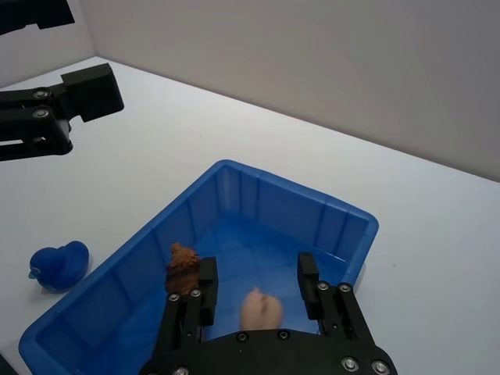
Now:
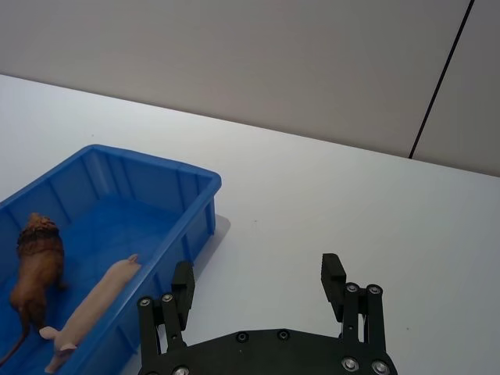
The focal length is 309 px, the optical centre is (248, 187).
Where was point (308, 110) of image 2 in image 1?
[447, 134]
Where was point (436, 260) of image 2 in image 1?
out of view
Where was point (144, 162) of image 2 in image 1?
[284, 188]
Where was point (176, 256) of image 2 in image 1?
hidden
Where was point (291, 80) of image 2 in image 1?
[435, 98]
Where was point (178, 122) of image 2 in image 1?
[288, 128]
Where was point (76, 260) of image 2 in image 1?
hidden
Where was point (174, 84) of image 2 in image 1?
[287, 86]
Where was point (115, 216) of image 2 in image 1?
[239, 237]
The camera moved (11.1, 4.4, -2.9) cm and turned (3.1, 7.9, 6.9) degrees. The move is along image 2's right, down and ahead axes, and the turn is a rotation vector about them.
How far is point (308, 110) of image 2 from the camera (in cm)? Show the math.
In image 1: (447, 134)
Lens distortion: small
Corrected for the turn = (447, 134) rotated by (-3.1, -7.9, -6.9) degrees = (384, 135)
Parallax in x = 384 − 308 = 76 px
Pixels from centre = 384 − 248 = 136 px
Depth = (focal length × move right − pixels from centre × move ahead) / parallax = (309 × 11.1 − 136 × (-2.9)) / 76 = (3429.9 − (-394.4)) / 76 = 3824.3 / 76 = 50.3 cm
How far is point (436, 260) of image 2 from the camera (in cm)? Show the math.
In image 1: out of view, so can't triangulate
Depth by eye ≈ 32.7 cm
